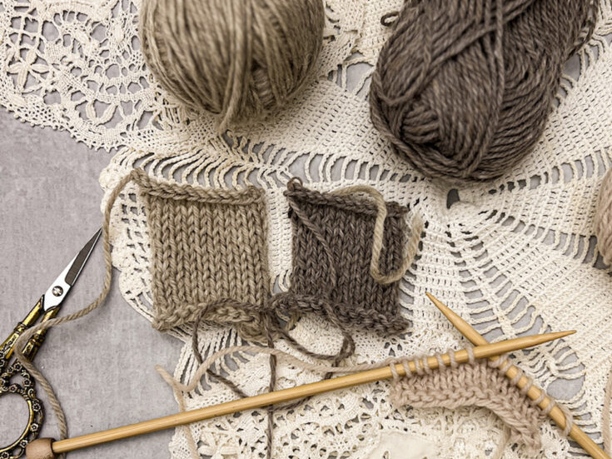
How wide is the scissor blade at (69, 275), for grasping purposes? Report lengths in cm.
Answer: 0.7 cm
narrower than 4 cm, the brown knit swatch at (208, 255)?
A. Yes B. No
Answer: B
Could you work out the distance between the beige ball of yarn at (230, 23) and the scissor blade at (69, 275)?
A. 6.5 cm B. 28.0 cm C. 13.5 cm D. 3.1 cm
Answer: C
